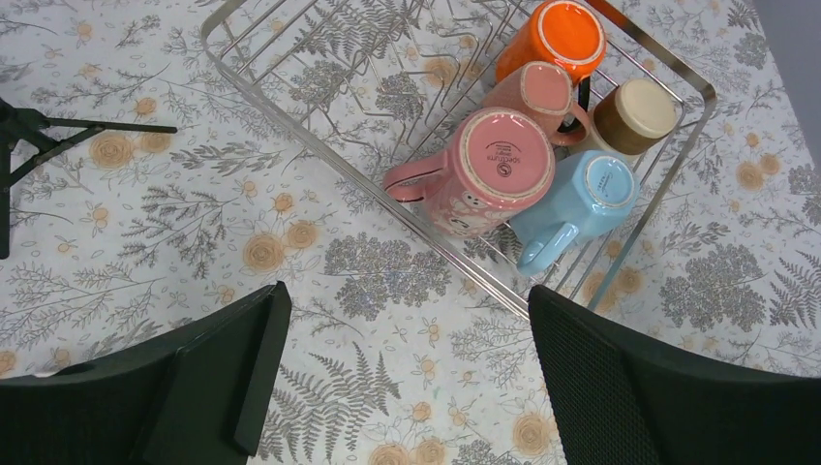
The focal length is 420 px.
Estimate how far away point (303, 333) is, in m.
0.405
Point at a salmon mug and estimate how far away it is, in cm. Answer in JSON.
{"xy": [537, 92], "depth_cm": 35.5}
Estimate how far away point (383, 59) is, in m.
0.485
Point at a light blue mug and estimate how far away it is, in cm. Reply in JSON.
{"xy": [593, 194], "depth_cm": 33.5}
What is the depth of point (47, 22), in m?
0.427
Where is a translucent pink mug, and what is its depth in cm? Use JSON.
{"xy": [494, 170], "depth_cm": 32.1}
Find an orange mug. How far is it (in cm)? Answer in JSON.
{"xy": [562, 34], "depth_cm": 39.8}
